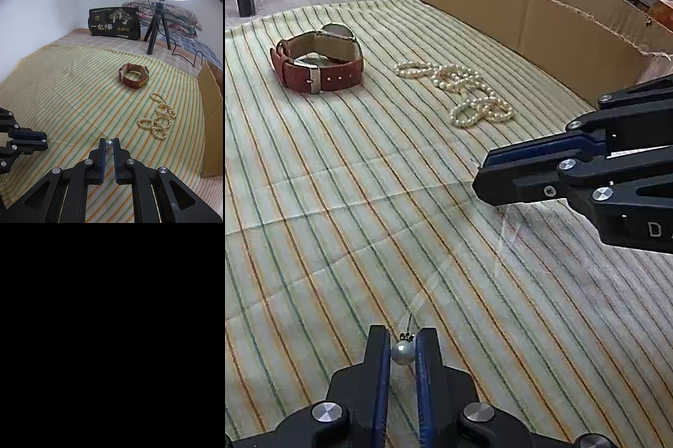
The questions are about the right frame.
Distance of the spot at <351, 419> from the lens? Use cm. Around 7.3 centimetres.
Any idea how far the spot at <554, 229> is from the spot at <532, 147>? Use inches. Around 1.7 inches.
